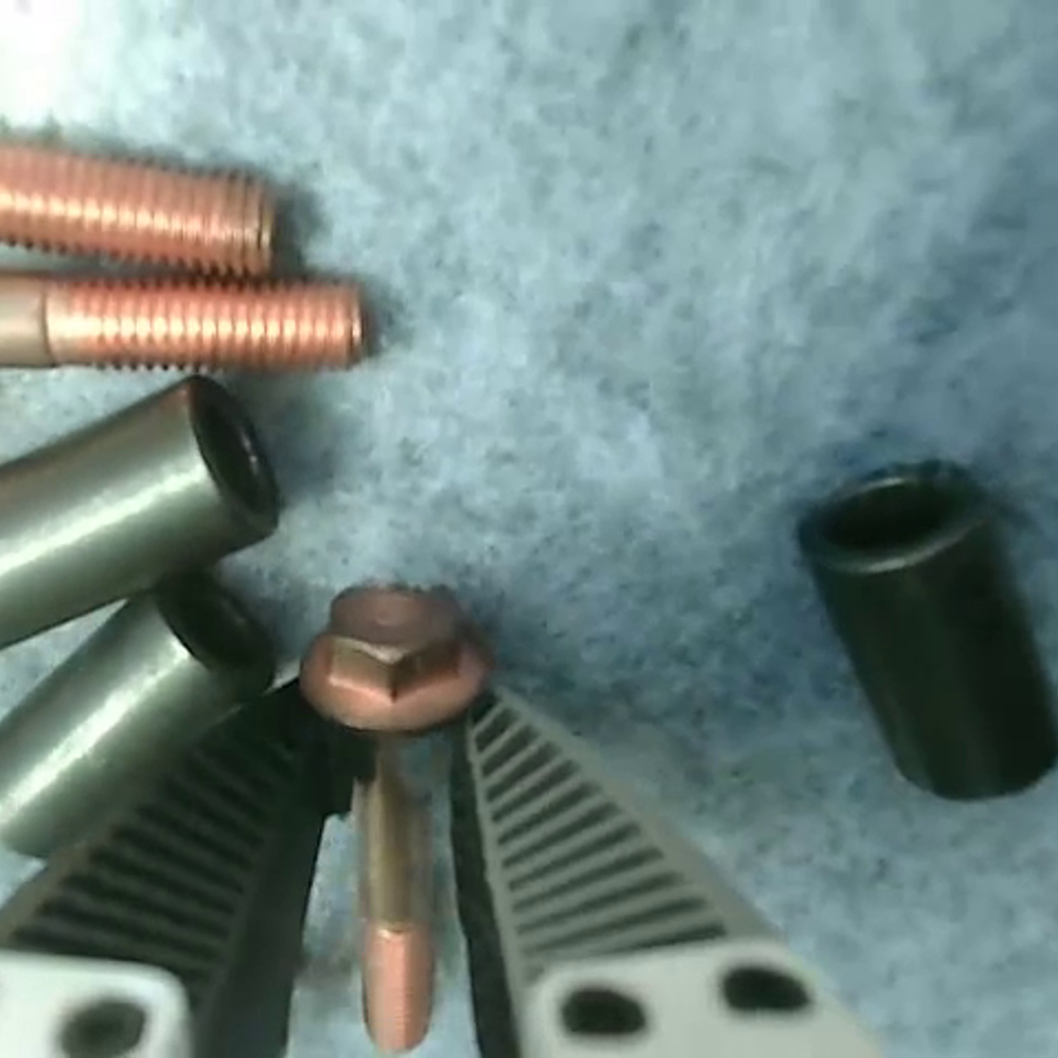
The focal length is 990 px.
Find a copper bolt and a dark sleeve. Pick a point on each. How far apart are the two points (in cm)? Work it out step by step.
Copper bolt: pixel (395, 664), depth ~ 10.5 cm
Dark sleeve: pixel (929, 624), depth ~ 10.1 cm
Gap in the image plane ~ 5.4 cm
Depth gap = 10.5 - 10.1 = 0.4 cm
Total distance = sqrt(gap in the image plane**2 + depth gap**2) = sqrt(5.4**2 + 0.4**2) = 5.4 cm
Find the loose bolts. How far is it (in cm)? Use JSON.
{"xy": [100, 320], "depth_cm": 9.9}
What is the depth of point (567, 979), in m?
0.07
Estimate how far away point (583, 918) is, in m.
0.08
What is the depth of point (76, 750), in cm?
11.4
